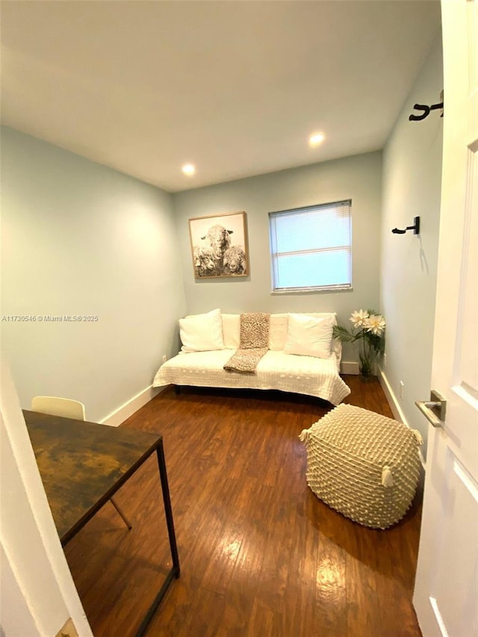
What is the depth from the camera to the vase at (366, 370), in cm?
290.4
